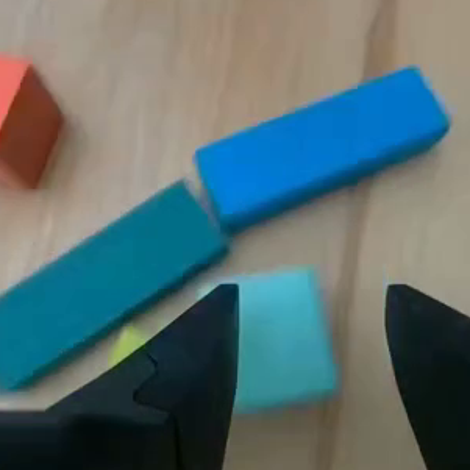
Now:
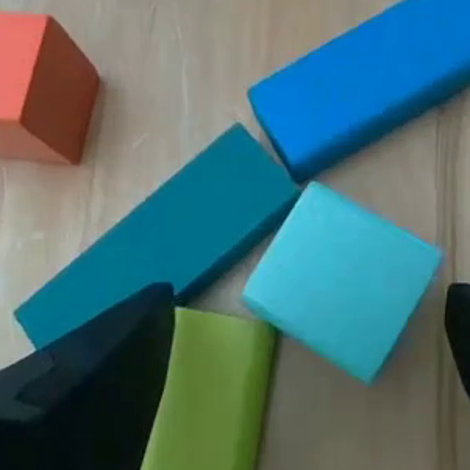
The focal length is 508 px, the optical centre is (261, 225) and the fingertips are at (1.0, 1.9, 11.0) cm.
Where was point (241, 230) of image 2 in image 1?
[174, 270]
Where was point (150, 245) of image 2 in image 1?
[93, 275]
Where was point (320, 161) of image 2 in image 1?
[249, 219]
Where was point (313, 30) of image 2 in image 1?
[258, 105]
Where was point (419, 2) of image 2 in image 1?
[345, 101]
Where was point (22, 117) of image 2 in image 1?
out of view
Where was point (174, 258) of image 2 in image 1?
[116, 288]
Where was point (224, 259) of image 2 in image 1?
[158, 293]
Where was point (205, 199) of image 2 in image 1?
[146, 240]
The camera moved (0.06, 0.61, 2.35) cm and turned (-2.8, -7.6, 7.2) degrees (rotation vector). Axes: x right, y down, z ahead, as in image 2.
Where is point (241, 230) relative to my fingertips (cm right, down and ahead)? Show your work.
Match in image 1: (174, 270)
Lens distortion: small
Without the rotation = (174, 270) rotated by (2.8, 7.6, -7.2) degrees = (247, 251)
Disparity in y = 251 - 230 = 21 px
Pixels from centre = 251 - 225 = 26 px
Depth = (focal length * move down - pixels from centre * move ahead) / disparity = (508 * 0.61 - 26 * 2.35) / 21 = (309.88 - 61.1) / 21 = 248.78 / 21 = 11.8 cm
Right of the camera = (x - centre x) * depth / focal length = (241 - 261) * 11.8 / 508 = -0.5 cm
Down from the camera = (y - centre y) * depth / focal length = (230 - 225) * 11.8 / 508 = 0.1 cm
From the fingertips = (right, down, depth) - fingertips = (-0.5, 0.1, 11.8) - (1.0, 1.9, 11.0) = (-1.5, -1.8, 0.8) cm
Between the fingers? maybe
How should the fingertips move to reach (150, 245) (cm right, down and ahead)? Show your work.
Match in image 1: (93, 275)
Lens distortion: small
Without the rotation = (93, 275) rotated by (2.8, 7.6, -7.2) degrees = (171, 265)
Disparity in x = 171 - 150 = 21 px
Pixels from centre = 171 - 261 = -90 px
Depth = (focal length * move right - pixels from centre * move ahead) / disparity = (508 * 0.06 - (-90) * 2.35) / 21 = (30.48 - (-211.5)) / 21 = 241.98 / 21 = 11.5 cm
Right of the camera = (x - centre x) * depth / focal length = (150 - 261) * 11.5 / 508 = -2.5 cm
Down from the camera = (y - centre y) * depth / focal length = (245 - 225) * 11.5 / 508 = 0.5 cm
From the fingertips = (right, down, depth) - fingertips = (-2.5, 0.5, 11.5) - (1.0, 1.9, 11.0) = (-3.5, -1.4, 0.5) cm
Between the fingers? maybe
